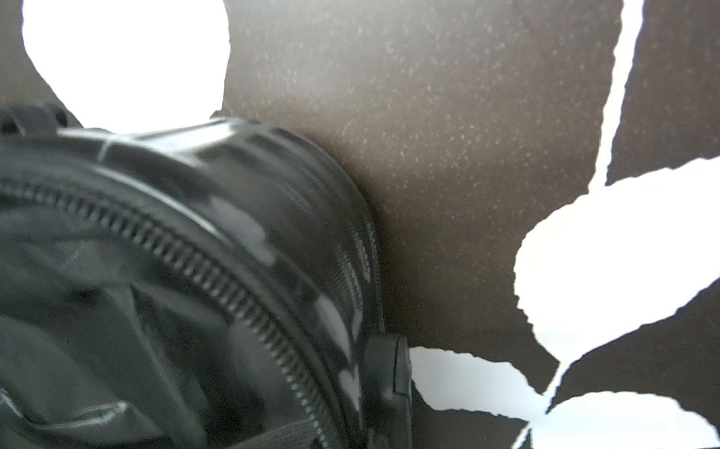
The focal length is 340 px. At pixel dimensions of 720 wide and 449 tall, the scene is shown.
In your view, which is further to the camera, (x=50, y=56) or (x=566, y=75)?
(x=50, y=56)

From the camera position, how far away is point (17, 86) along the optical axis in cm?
16.5

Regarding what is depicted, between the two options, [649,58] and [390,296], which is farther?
[390,296]

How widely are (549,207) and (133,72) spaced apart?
0.634 ft

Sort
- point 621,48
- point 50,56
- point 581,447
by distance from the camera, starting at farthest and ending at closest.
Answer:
point 581,447
point 50,56
point 621,48

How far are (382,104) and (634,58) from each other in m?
0.088

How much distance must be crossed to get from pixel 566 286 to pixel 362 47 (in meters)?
0.137

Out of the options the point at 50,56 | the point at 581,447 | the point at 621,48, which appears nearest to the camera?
the point at 621,48

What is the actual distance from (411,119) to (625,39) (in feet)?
0.242

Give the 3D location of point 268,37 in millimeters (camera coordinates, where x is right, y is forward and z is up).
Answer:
(-37, 142, 70)

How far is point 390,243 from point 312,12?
9.7 centimetres

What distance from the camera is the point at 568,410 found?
198 mm

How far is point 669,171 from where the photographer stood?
14.0 centimetres

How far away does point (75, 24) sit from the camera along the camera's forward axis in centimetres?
15.1

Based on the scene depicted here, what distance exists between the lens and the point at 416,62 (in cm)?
13.8

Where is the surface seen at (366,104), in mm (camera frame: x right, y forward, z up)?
(2, 146, 46)

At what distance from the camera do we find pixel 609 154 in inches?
5.53

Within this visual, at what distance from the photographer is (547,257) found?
0.529 feet

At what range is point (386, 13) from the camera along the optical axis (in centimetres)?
13.3

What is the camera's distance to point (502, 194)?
152 mm

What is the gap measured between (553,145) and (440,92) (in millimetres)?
49

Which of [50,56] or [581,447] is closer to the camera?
[50,56]

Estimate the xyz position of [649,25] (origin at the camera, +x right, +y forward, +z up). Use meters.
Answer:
(0.096, 0.124, 0.061)
